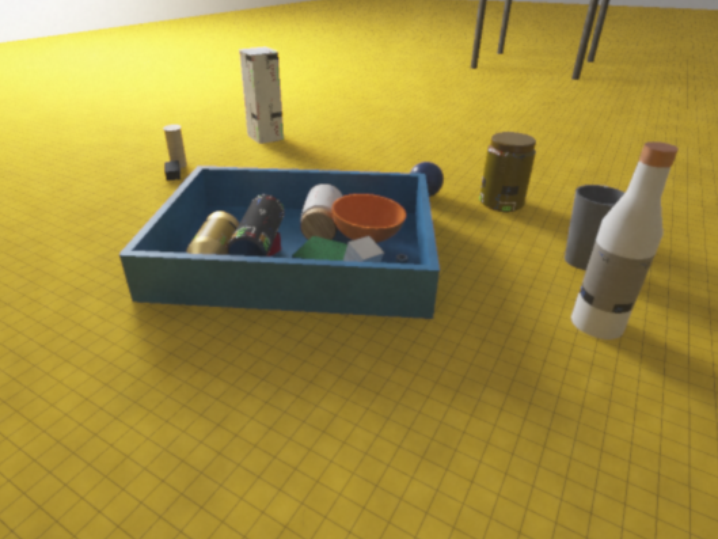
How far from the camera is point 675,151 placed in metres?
0.49

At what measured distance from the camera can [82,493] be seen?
16.50 inches

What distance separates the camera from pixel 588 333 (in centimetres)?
61.1

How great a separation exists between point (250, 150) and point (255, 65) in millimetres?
187

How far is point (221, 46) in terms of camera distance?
92.14 inches

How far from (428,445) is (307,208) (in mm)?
414

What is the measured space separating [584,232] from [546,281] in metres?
0.09

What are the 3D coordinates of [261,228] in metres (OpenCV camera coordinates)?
(-0.132, -0.055, 0.650)

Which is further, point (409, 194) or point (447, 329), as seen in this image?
point (409, 194)

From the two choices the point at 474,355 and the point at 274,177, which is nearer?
the point at 474,355

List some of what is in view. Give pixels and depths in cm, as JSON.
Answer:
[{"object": "cup", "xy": [588, 221], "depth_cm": 68.8}, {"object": "can", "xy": [257, 228], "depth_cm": 64.5}, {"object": "bowl", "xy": [368, 216], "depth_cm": 78.7}, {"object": "block", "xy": [363, 251], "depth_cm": 62.7}]

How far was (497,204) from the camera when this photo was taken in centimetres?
87.6

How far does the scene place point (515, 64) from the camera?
2.02m

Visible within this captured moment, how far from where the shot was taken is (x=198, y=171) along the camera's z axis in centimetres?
82.9

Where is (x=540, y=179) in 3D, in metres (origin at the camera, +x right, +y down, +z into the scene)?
(0.372, -0.185, 1.012)

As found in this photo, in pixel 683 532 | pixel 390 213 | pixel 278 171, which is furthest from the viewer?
pixel 278 171

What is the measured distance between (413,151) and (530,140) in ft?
1.15

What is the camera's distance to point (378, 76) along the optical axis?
5.927 feet
